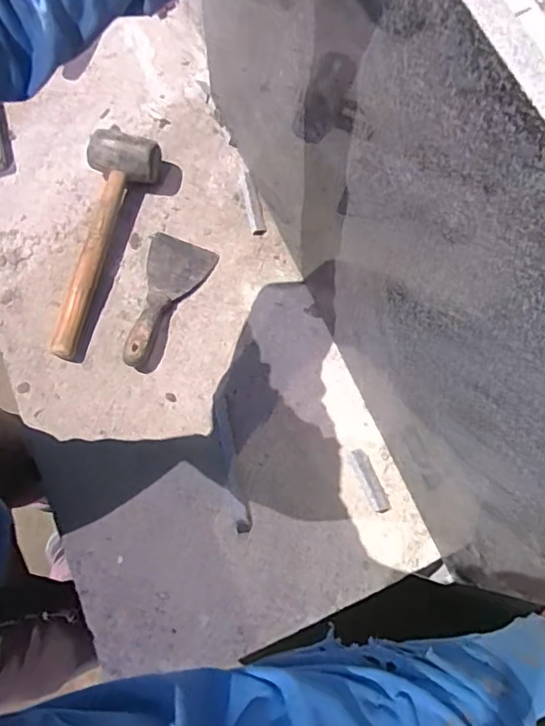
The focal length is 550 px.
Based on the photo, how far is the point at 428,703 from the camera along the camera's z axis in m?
0.325

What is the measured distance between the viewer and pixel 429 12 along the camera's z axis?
0.301 m

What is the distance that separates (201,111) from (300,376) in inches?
18.30

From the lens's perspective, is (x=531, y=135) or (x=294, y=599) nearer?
(x=531, y=135)

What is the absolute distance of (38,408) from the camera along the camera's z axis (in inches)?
28.63

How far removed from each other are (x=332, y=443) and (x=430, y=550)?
0.587 feet

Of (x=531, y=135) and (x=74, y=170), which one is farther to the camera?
(x=74, y=170)

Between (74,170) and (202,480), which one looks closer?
(202,480)

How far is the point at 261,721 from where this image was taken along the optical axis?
0.307 meters

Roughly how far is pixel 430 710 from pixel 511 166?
311 millimetres

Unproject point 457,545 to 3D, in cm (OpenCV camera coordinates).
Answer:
(22.2, 22.0, 66.1)

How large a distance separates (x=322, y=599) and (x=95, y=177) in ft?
2.247

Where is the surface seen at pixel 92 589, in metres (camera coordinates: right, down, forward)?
(-0.218, 0.274, 0.662)

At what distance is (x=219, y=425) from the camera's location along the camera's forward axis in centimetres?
72.4

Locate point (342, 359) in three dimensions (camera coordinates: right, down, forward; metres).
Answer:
(0.096, -0.005, 0.751)

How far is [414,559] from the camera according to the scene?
681 mm

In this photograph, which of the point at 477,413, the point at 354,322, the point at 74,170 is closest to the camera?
the point at 477,413

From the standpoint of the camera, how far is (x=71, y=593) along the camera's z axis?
69.1cm

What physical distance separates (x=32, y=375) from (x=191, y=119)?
46.8 cm

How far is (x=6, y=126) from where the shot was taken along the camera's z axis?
0.848 meters

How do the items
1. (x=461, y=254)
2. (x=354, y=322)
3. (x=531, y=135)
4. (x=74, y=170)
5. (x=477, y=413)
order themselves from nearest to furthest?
1. (x=531, y=135)
2. (x=461, y=254)
3. (x=477, y=413)
4. (x=354, y=322)
5. (x=74, y=170)

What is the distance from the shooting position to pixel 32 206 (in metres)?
0.818

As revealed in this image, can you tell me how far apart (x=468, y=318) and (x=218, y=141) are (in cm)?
61.0
